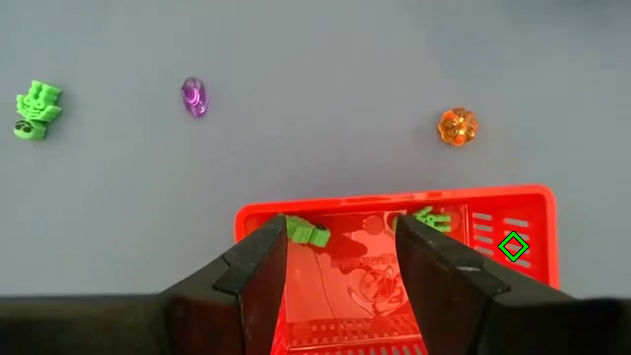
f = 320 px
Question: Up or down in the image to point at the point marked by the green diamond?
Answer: down

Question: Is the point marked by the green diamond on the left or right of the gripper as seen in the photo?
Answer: right

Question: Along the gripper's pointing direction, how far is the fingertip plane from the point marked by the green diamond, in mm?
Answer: 53

